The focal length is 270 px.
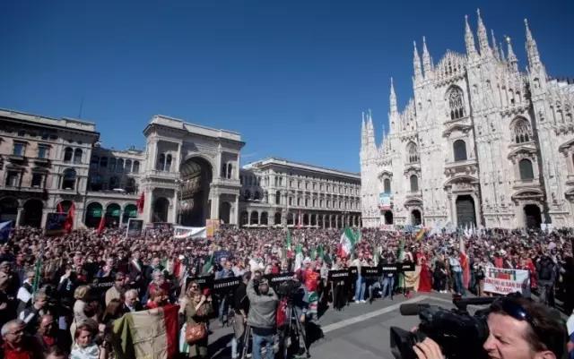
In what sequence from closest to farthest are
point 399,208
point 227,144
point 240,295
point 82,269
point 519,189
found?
1. point 240,295
2. point 82,269
3. point 519,189
4. point 399,208
5. point 227,144

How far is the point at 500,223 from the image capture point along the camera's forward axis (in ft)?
88.1

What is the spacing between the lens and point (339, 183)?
216 ft

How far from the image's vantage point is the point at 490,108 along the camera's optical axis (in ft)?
95.6

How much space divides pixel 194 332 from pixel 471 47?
39.7m

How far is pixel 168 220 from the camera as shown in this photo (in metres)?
38.0

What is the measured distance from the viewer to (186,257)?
1200 cm

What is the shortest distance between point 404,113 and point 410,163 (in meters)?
7.29

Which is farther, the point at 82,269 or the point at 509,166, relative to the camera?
the point at 509,166

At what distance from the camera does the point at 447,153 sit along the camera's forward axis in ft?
109

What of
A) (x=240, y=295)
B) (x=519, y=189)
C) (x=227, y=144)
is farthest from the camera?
(x=227, y=144)

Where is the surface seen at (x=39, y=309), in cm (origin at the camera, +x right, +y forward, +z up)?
(-360, 393, -189)

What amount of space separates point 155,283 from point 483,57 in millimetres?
37995

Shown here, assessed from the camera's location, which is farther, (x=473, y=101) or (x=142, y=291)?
(x=473, y=101)

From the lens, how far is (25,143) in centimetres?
3478

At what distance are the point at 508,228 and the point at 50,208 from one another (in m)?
52.7

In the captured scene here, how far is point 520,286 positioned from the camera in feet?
28.8

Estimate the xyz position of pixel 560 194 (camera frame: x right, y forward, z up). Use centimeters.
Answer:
(2395, 2366, -133)

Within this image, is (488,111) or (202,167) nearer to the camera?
(488,111)

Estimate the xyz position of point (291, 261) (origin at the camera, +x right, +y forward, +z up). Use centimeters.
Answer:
(20, 1322, -403)

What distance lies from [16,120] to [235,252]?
37907mm

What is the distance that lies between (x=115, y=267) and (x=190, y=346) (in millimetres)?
5081

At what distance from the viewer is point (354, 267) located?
9.59m
